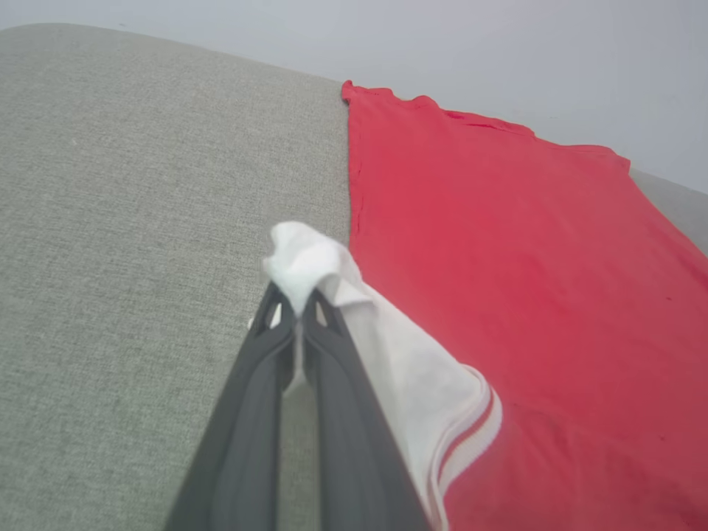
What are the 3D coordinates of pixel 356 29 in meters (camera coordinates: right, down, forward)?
(0.004, -0.373, 0.554)

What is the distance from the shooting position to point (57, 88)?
0.250 m

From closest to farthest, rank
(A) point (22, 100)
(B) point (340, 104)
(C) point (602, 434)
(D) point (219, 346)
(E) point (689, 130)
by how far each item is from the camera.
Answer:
(D) point (219, 346) → (C) point (602, 434) → (A) point (22, 100) → (B) point (340, 104) → (E) point (689, 130)

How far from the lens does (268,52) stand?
0.576 meters

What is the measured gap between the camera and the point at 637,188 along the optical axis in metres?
0.429

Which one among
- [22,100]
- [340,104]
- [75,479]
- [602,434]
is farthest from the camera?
[340,104]

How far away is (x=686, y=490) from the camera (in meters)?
0.194

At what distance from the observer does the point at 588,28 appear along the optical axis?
0.561 metres

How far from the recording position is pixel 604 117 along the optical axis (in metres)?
0.663

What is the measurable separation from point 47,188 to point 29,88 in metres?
0.132

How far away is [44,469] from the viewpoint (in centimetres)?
11.8

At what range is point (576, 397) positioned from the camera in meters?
0.213

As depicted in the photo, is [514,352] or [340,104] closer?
[514,352]

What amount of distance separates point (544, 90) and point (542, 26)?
0.103m

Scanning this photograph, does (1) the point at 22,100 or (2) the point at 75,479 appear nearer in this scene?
(2) the point at 75,479

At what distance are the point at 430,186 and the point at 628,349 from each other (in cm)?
17.1

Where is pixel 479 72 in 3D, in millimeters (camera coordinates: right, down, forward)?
(205, -319, 606)

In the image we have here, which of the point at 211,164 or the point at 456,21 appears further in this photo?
the point at 456,21

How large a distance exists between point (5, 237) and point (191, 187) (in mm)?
101

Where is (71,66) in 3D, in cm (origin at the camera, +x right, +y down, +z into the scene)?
(-25.0, -17.8, 28.0)

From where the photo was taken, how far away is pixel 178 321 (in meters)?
0.164

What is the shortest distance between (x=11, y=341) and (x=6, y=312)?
1.6 cm

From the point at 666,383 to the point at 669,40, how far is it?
0.614 metres
